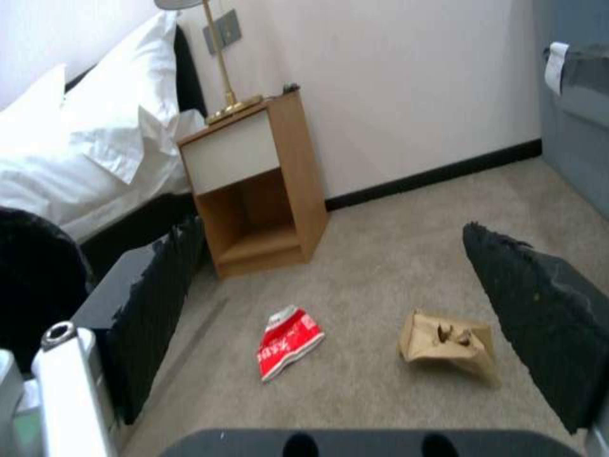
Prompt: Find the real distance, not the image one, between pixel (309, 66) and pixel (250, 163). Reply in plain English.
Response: The real-world distance between pixel (309, 66) and pixel (250, 163) is approximately 47.4cm.

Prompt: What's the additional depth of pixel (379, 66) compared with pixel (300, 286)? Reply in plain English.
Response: With pixel (300, 286) set to zero depth, pixel (379, 66) sits at 23.0cm.

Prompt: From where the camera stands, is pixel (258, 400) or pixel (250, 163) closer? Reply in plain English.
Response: In this photo, of pixel (258, 400) and pixel (250, 163), the one closer to the camera is pixel (258, 400).

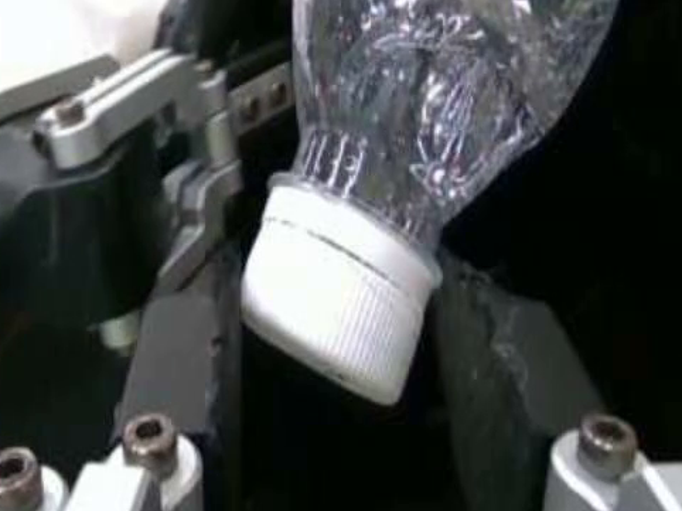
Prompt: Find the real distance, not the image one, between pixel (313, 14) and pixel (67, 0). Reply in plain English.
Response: The real-world distance between pixel (313, 14) and pixel (67, 0) is approximately 35.0cm.

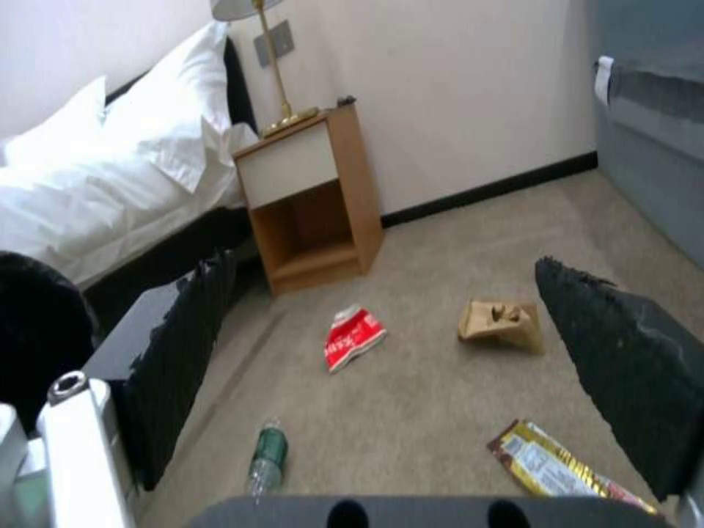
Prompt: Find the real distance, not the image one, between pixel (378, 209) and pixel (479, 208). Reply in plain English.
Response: The real-world distance between pixel (378, 209) and pixel (479, 208) is approximately 40.9cm.

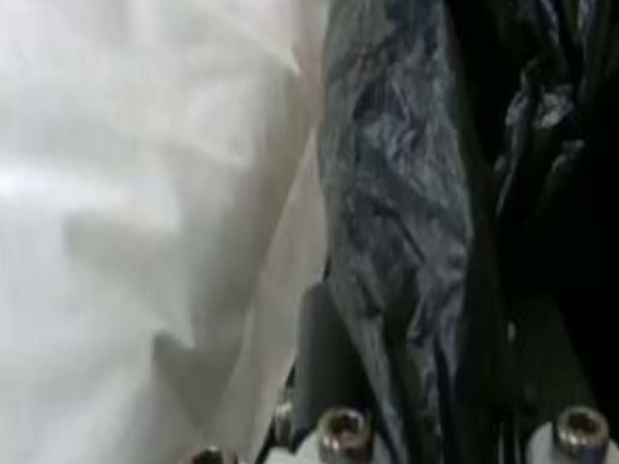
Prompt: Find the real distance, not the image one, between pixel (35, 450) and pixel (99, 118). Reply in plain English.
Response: The real-world distance between pixel (35, 450) and pixel (99, 118) is approximately 8.8cm.

